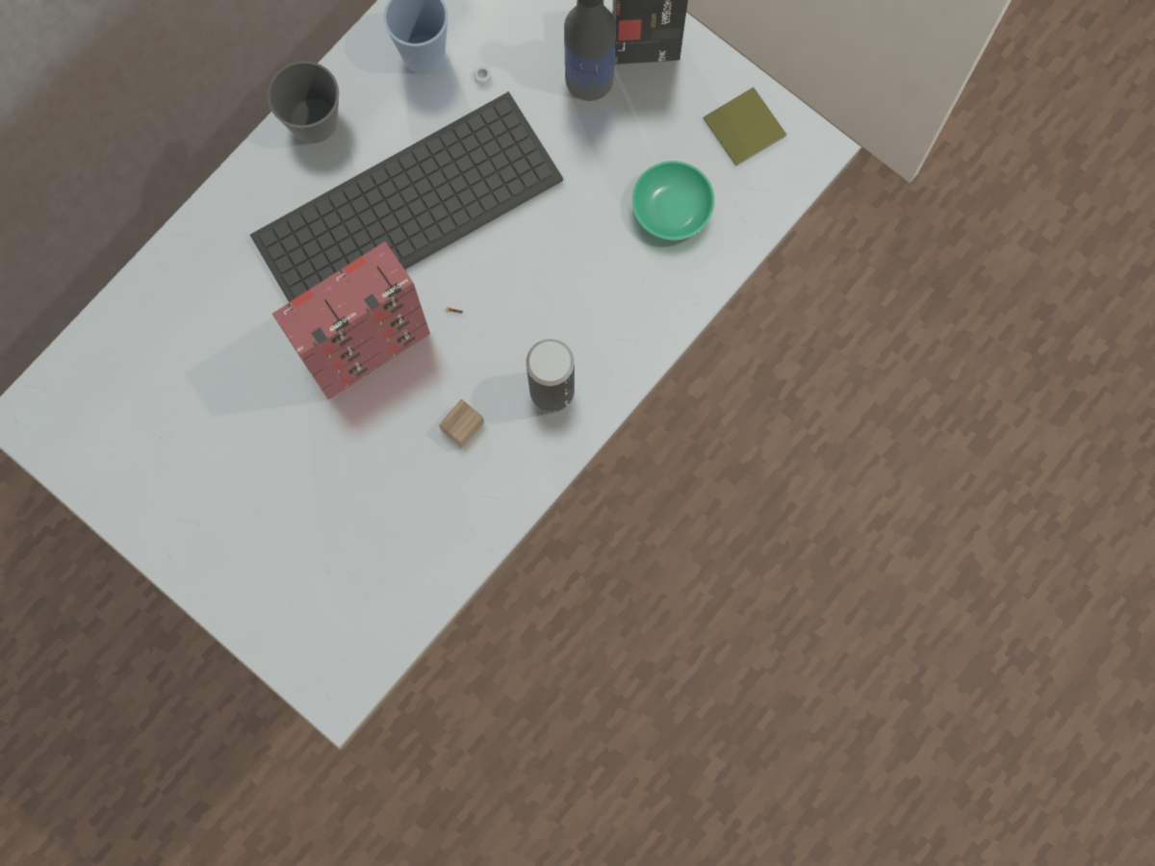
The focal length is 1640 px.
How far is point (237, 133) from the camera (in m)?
2.406
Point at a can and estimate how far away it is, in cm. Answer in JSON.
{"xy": [551, 374], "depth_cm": 179.3}
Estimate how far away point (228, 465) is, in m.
1.909
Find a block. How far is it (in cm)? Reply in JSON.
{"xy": [461, 423], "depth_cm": 188.4}
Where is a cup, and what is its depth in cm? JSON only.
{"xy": [305, 100], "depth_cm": 200.3}
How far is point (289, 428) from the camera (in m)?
1.919
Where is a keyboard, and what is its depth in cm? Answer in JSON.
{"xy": [413, 198], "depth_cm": 196.1}
